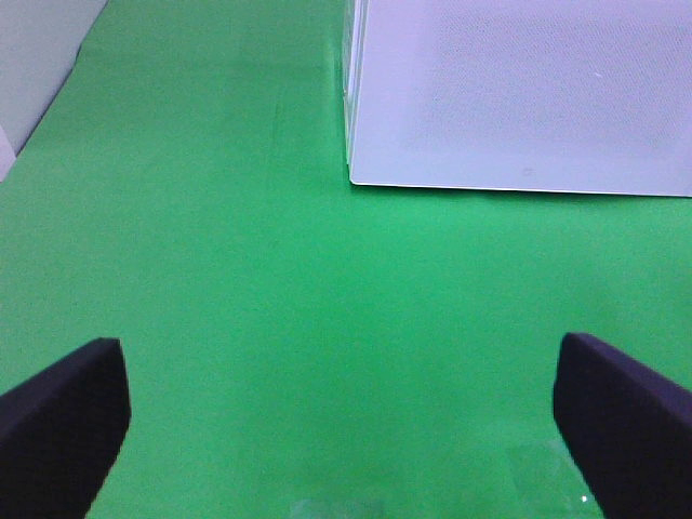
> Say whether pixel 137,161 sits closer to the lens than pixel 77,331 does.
no
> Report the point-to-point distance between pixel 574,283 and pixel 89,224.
approximately 44.7 centimetres
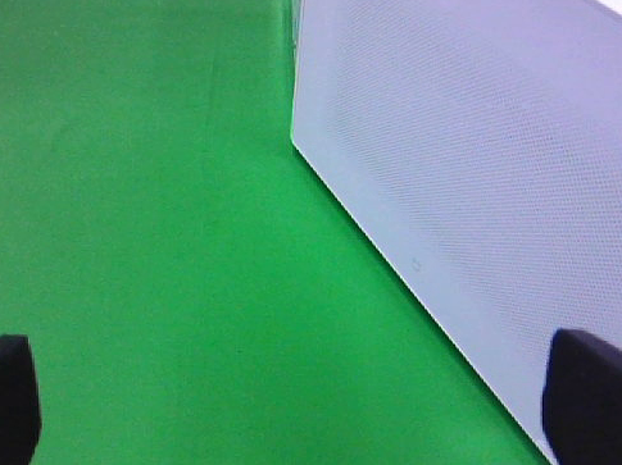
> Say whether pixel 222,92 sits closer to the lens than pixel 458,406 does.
no
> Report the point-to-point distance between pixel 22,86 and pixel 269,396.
approximately 39.2 centimetres
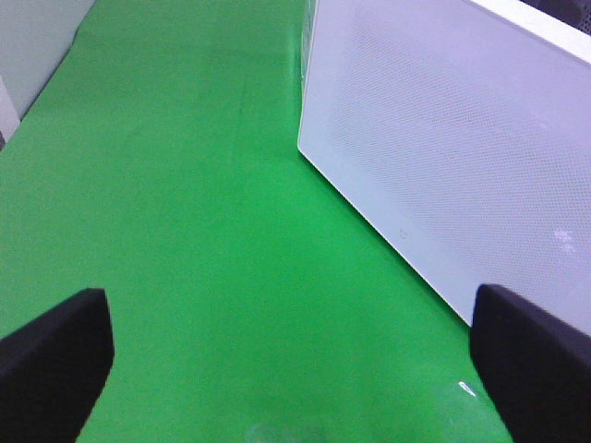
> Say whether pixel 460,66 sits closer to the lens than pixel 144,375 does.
yes
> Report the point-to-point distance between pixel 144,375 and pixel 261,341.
approximately 9.5 centimetres
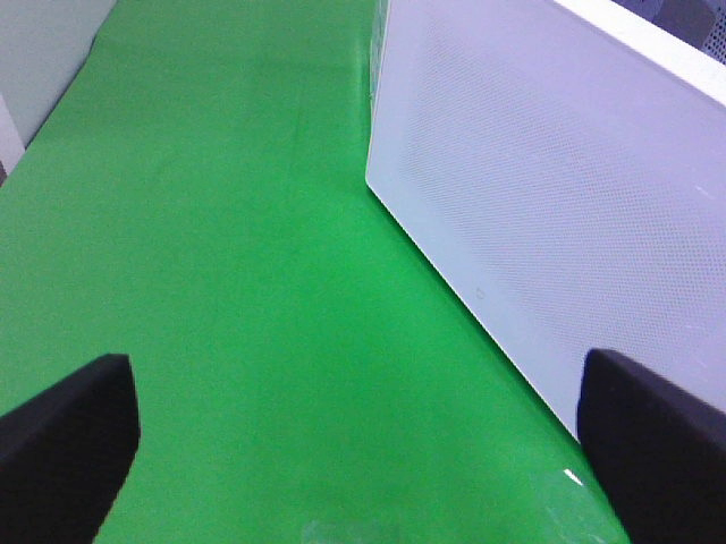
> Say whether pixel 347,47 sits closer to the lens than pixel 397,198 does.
no
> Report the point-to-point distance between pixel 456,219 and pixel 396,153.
approximately 9.2 centimetres
